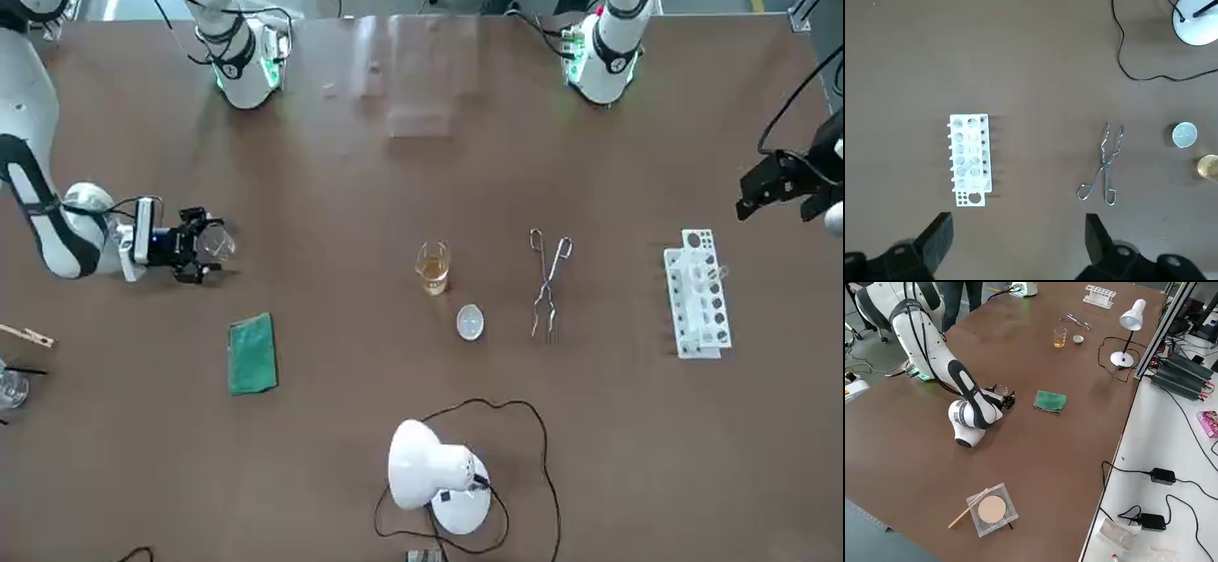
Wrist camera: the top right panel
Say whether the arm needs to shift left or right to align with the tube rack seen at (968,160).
Left.
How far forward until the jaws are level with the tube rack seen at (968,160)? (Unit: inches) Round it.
15 inches.
